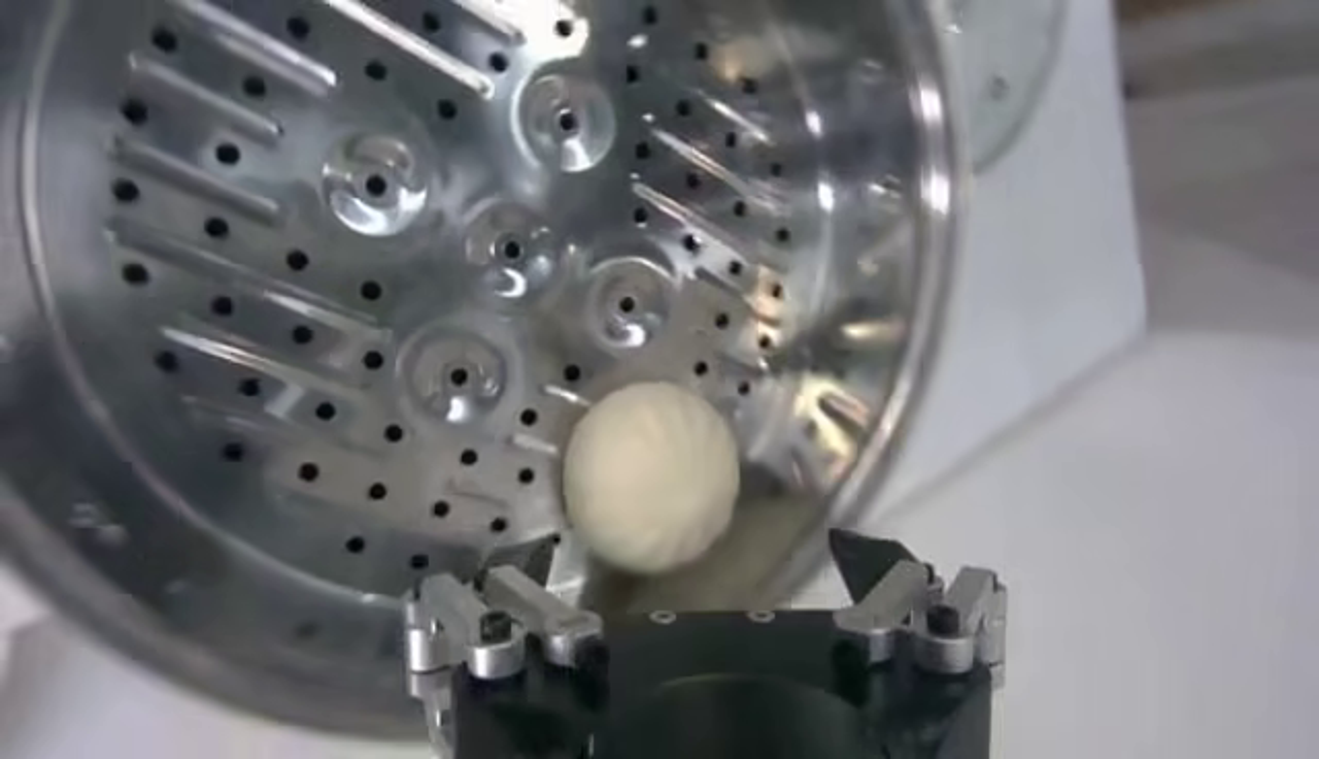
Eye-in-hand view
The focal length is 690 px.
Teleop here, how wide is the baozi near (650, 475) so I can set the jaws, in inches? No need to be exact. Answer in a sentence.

It's about 3 in across.

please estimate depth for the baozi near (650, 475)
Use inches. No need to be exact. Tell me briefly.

Around 10 in.

